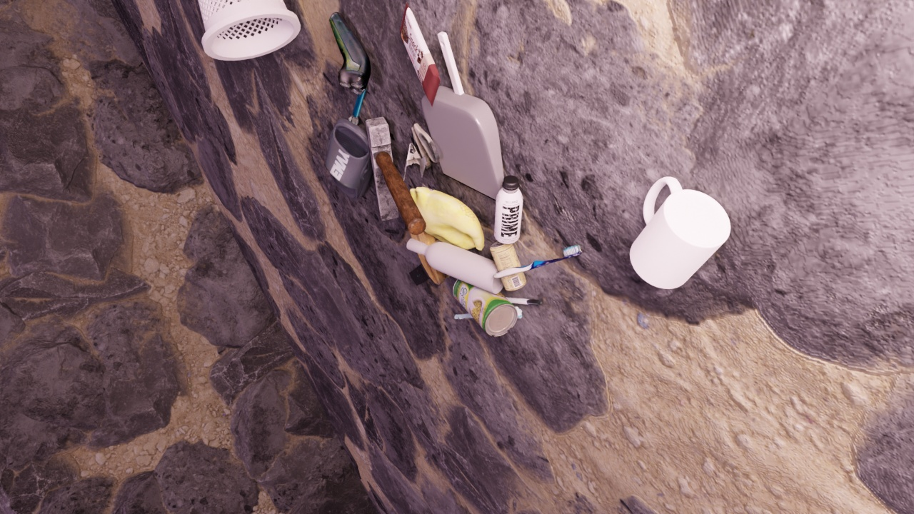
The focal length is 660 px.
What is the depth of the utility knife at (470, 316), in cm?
121.5
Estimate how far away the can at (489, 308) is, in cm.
115.9
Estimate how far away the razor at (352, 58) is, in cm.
116.4
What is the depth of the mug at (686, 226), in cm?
73.1
